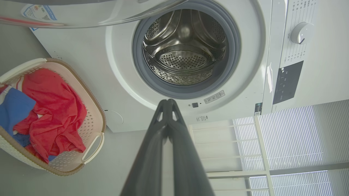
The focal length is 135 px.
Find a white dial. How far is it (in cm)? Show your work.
Position in the image: (301, 33)
Opposite edges: (299, 44), (304, 22)
Size in pixels = √((304 − 299)² + (44 − 22)²) = 23 px
True size ≈ 5.7 cm
Depth = focal length × true size / size in pixels = 135 × 5.7 / 23 = 33.5 cm
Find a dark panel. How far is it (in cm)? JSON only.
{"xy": [286, 81], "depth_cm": 45.5}
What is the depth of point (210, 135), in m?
1.862
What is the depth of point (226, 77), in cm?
47.0
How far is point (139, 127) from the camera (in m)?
0.652
